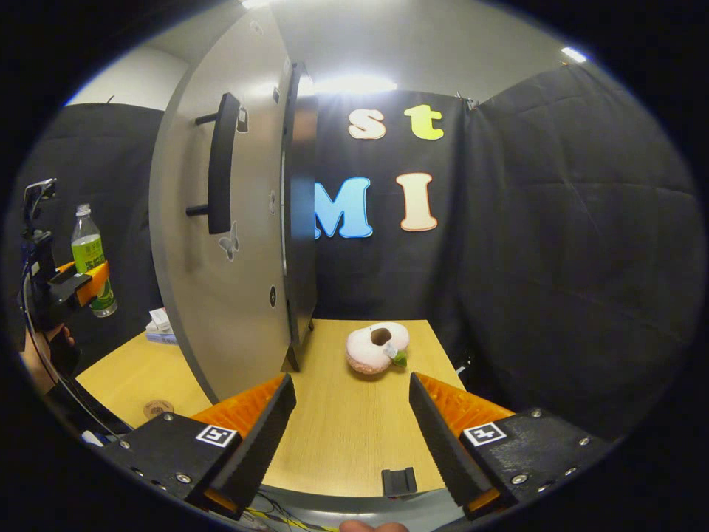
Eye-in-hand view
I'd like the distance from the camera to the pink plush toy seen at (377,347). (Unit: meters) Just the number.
0.564
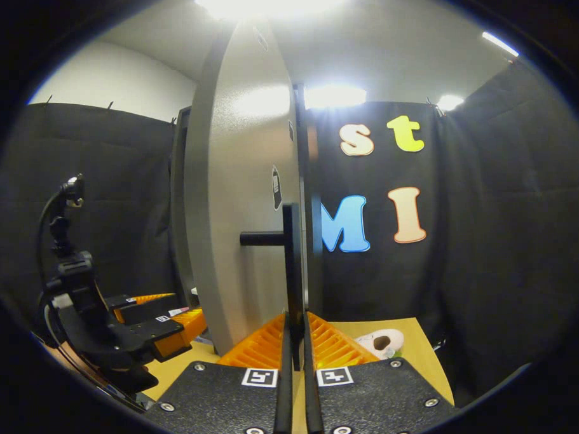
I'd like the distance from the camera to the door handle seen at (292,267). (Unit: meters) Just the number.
0.113
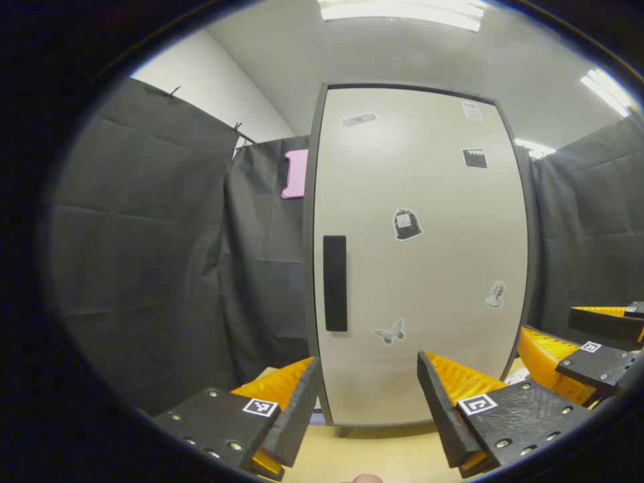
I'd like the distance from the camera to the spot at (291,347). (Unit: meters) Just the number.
0.948
